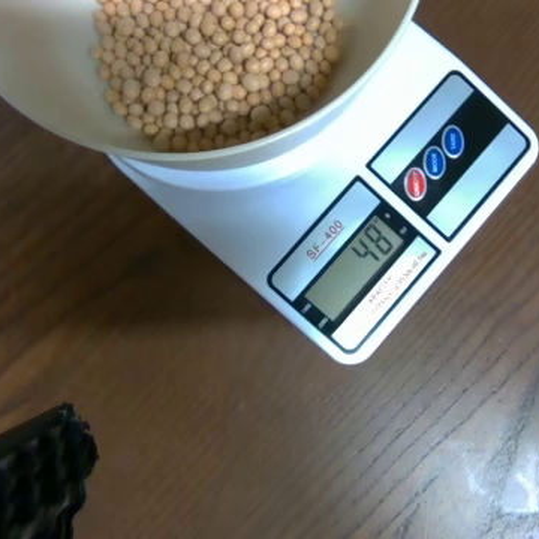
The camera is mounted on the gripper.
- Would the display survive a crop that discards the left half of the image?
- Yes.
- If the image were cropped to keep only x >= width / 2, would the display be cut out?
- No.
